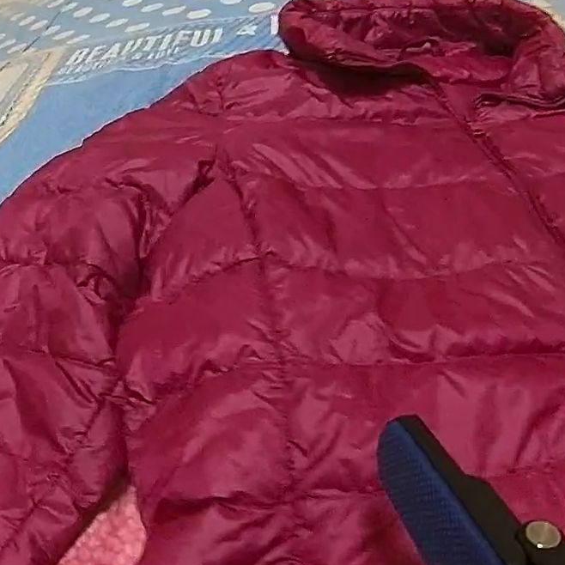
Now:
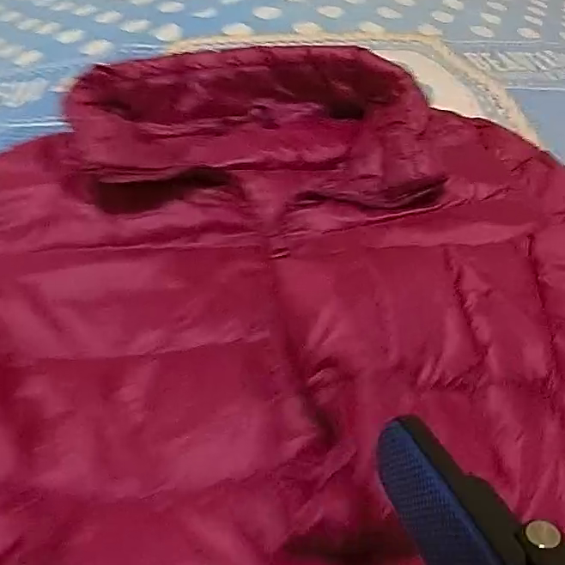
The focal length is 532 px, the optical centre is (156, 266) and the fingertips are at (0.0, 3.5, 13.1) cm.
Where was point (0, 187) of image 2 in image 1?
[232, 80]
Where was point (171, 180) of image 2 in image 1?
[389, 73]
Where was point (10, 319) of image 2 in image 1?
[282, 160]
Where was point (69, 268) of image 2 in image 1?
[319, 130]
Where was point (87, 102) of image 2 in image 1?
[303, 16]
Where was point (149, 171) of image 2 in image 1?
[376, 60]
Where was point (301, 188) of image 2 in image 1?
[481, 93]
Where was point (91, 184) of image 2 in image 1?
[321, 75]
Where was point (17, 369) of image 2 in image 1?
[302, 190]
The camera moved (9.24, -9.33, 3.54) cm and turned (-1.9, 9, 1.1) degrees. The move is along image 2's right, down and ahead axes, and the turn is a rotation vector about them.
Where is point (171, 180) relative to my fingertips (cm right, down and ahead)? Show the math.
Same point in image 1: (389, 73)
Lens distortion: too large to triangulate
Depth by eye ≈ 29.6 cm
Right of the camera = (x − centre x) × depth / focal length = (171 − 156) × 29.6 / 532 = 0.8 cm
Down from the camera = (y − centre y) × depth / focal length = (180 − 266) × 29.6 / 532 = -4.8 cm
Offset = (right, down, depth) − fingertips = (0.8, -4.8, 29.6) − (0.0, 3.5, 13.1) = (0.8, -8.3, 16.5) cm
Between the fingers? no
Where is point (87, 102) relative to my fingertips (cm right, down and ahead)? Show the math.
Same point in image 1: (303, 16)
Lens distortion: too large to triangulate
Depth by eye ≈ 32.0 cm
Right of the camera ≈ -4.3 cm
Down from the camera ≈ -10.3 cm
Offset = (right, down, depth) − fingertips = (-4.3, -10.3, 32.0) − (0.0, 3.5, 13.1) = (-4.3, -13.8, 18.9) cm
Between the fingers? no
